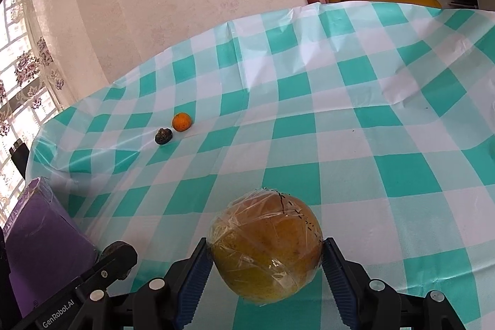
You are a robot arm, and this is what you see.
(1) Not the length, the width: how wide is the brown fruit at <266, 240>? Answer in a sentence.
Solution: The estimated width of the brown fruit at <266, 240> is 5.9 cm.
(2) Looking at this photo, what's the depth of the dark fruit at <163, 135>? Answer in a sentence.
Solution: From the viewpoint of this photo, the dark fruit at <163, 135> is 36.8 cm away.
